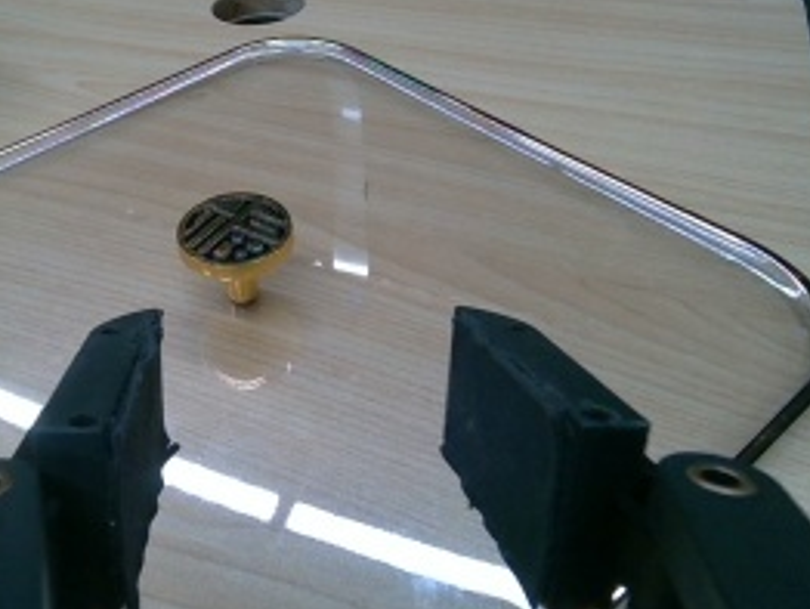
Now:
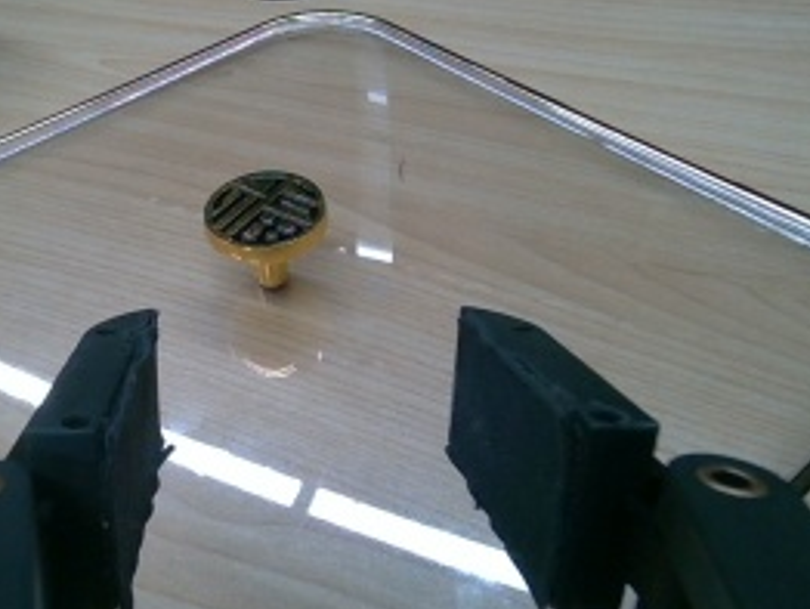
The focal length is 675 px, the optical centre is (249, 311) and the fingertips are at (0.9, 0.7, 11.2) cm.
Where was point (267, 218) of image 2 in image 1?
[237, 237]
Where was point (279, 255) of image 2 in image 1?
[248, 272]
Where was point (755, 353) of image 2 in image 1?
[688, 362]
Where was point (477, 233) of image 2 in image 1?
[437, 250]
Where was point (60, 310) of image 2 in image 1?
[39, 325]
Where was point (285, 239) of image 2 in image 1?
[254, 257]
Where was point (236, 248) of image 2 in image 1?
[208, 266]
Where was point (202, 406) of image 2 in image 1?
[175, 416]
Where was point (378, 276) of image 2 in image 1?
[343, 292]
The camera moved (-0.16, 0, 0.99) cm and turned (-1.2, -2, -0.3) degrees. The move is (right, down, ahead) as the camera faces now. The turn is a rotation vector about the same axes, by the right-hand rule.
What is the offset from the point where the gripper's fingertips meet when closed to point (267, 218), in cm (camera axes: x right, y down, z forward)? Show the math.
Match in image 1: (237, 237)
Lens distortion: small
Without the rotation = (237, 237) rotated by (1.2, 2, 0.3) degrees = (261, 223)
Shift in x = 261 - 267 = -6 px, too small to triangulate
Depth by eye ≈ 17.6 cm
Right of the camera = (x - centre x) * depth / focal length = (267 - 249) * 17.6 / 675 = 0.5 cm
Down from the camera = (y - centre y) * depth / focal length = (218 - 311) * 17.6 / 675 = -2.4 cm
Offset = (right, down, depth) - fingertips = (0.5, -2.4, 17.6) - (0.9, 0.7, 11.2) = (-0.4, -3.1, 6.4) cm
Between the fingers? no
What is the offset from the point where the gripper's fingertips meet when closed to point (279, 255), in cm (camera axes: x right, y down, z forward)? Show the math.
Match in image 1: (248, 272)
Lens distortion: small
Without the rotation = (248, 272) rotated by (1.2, 2, 0.3) degrees = (272, 258)
Shift in x = 272 - 279 = -7 px, too small to triangulate
Depth by eye ≈ 17.1 cm
Right of the camera = (x - centre x) * depth / focal length = (279 - 249) * 17.1 / 675 = 0.8 cm
Down from the camera = (y - centre y) * depth / focal length = (255 - 311) * 17.1 / 675 = -1.4 cm
Offset = (right, down, depth) - fingertips = (0.8, -1.4, 17.1) - (0.9, 0.7, 11.2) = (-0.1, -2.1, 5.9) cm
Between the fingers? no
